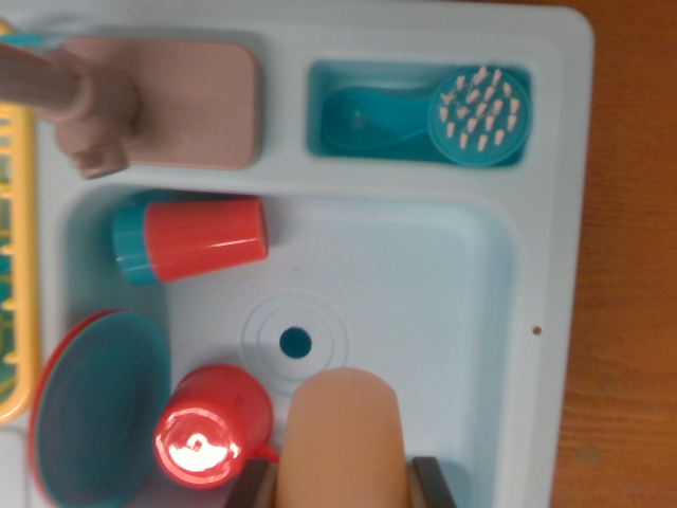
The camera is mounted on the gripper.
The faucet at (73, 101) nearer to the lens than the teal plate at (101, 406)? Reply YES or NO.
YES.

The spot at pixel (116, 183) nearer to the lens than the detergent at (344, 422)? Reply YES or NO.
NO.

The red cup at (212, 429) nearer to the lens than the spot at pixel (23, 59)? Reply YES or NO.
NO.

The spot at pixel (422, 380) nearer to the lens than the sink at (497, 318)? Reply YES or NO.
NO.

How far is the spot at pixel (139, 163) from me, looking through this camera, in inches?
It's 10.5 in away.

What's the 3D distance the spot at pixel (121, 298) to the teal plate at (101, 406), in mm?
Straight line: 55 mm.

